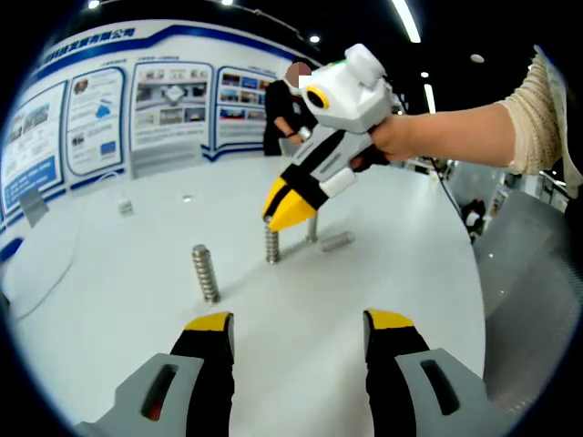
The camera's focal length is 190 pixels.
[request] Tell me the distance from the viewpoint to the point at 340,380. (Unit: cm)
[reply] 9.8 cm
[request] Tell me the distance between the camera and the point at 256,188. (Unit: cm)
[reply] 52.1 cm
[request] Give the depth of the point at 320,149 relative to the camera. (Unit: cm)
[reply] 19.6 cm
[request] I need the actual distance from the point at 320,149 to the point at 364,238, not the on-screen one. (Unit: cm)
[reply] 16.0 cm
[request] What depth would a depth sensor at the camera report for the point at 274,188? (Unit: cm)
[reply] 20.7 cm
